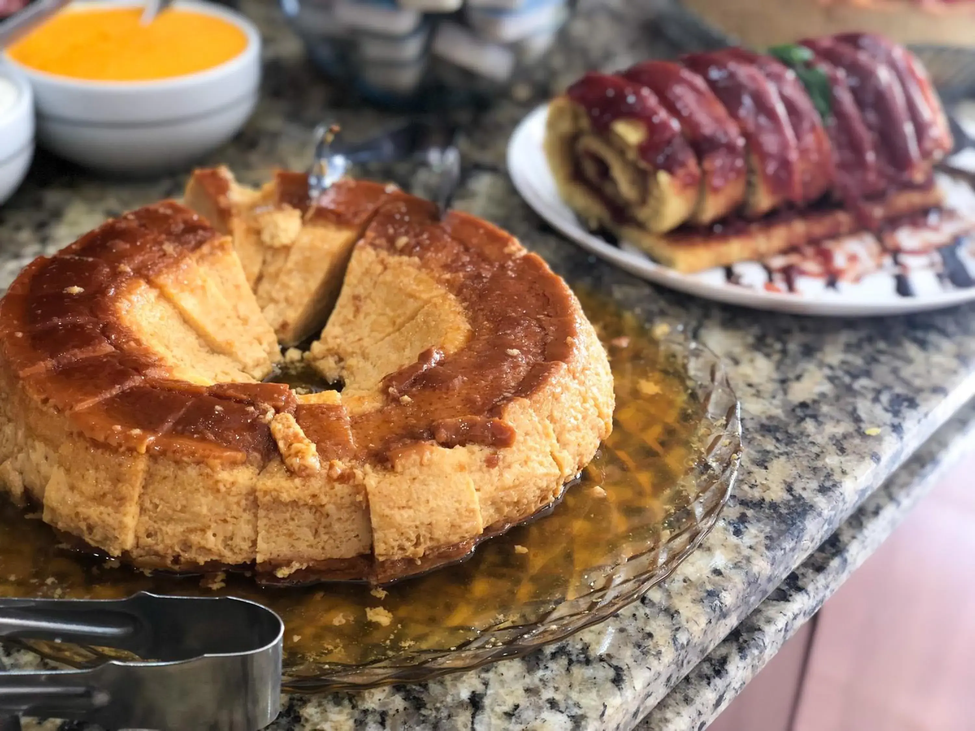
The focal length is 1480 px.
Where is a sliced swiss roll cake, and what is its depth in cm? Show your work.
Position in the image: (762, 147)
Edge pixels: (552, 168), (947, 127)
Span in the image = sqrt((947 - 552)**2 + (168 - 127)**2) = 397 px
True span ~ 22.6 cm
Distance = focal length * true span / span in the image = 1480 * 22.6 / 397 = 84.3 cm
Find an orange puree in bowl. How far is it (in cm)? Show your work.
Position in the image: (129, 44)
Edge pixels: (8, 50), (246, 40)
Span in the image = sqrt((246 - 8)**2 + (50 - 40)**2) = 238 px
True span ~ 13.8 cm
Distance = focal length * true span / span in the image = 1480 * 13.8 / 238 = 85.8 cm
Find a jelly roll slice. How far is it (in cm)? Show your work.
Position in the image: (621, 155)
Edge pixels: (563, 95), (683, 221)
Span in the image = sqrt((683 - 563)**2 + (221 - 95)**2) = 174 px
True span ~ 9.6 cm
Distance = focal length * true span / span in the image = 1480 * 9.6 / 174 = 81.7 cm
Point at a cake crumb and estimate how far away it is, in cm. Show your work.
Position in the image: (294, 445)
Edge pixels: (277, 414), (312, 474)
Span in the image = sqrt((312 - 277)**2 + (474 - 414)**2) = 69 px
True span ~ 2.8 cm
Distance = focal length * true span / span in the image = 1480 * 2.8 / 69 = 60.1 cm
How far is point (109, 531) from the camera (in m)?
0.600
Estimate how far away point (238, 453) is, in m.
0.596
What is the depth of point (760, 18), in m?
1.036
